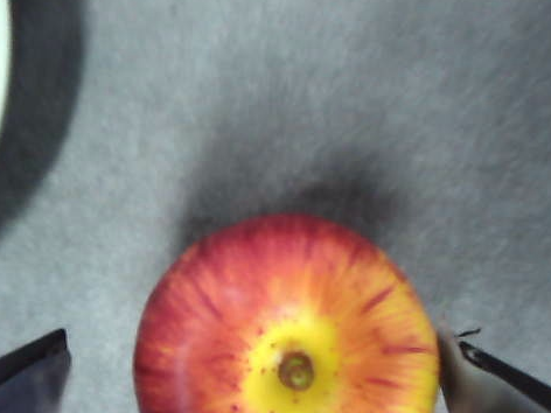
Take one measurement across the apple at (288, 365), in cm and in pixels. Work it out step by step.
True size ≈ 6.4 cm
Edge pixels: (136, 347), (436, 383)
Size in pixels = √((436 − 136)² + (383 − 347)²) = 302 px
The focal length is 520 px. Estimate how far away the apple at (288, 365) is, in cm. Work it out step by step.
Depth = focal length × true size ÷ size in pixels = 520 × 6.4 ÷ 302 = 11.0 cm
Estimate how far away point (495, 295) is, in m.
0.17
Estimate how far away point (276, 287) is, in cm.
10.7
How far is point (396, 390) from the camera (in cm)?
10.6
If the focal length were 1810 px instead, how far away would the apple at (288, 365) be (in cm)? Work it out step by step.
Depth = focal length × true size ÷ size in pixels = 1810 × 6.4 ÷ 302 = 38.4 cm
